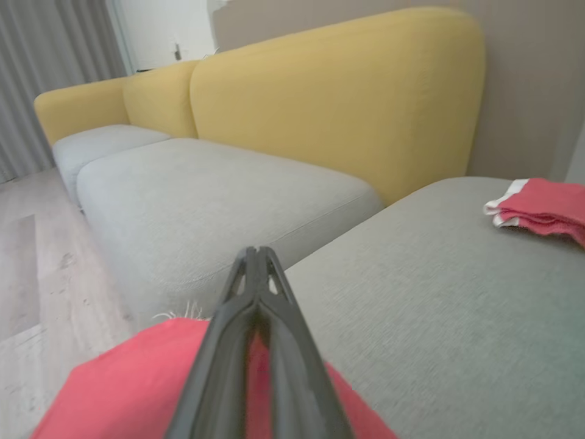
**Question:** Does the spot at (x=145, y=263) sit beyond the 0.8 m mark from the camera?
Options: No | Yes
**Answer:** No

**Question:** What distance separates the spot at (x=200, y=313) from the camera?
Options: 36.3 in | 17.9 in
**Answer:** 17.9 in

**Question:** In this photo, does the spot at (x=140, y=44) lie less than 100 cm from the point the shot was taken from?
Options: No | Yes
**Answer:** No

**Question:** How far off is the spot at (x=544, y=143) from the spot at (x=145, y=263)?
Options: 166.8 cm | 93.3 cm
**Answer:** 93.3 cm

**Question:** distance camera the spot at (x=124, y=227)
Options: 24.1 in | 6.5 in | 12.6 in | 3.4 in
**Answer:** 24.1 in

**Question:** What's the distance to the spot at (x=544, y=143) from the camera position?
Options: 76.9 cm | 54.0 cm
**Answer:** 76.9 cm

